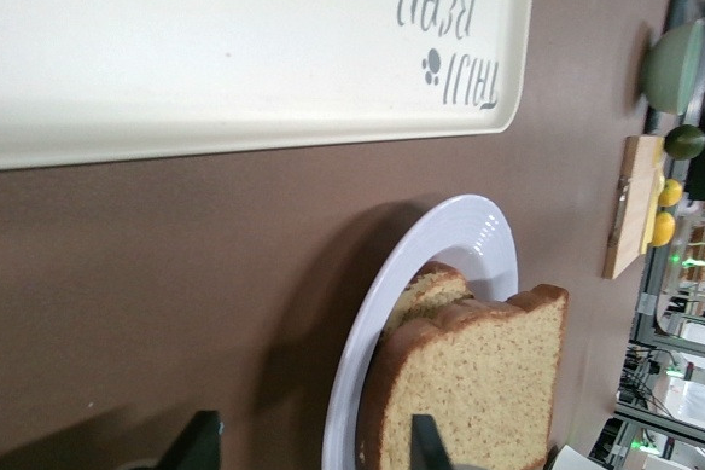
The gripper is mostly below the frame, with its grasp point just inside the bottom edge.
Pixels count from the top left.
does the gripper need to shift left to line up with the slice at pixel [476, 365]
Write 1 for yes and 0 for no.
0
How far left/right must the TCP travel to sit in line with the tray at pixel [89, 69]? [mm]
left: 61 millimeters
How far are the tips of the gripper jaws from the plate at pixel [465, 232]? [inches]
about 6.2 inches
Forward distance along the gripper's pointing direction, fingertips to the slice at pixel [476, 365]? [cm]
about 7.2 centimeters
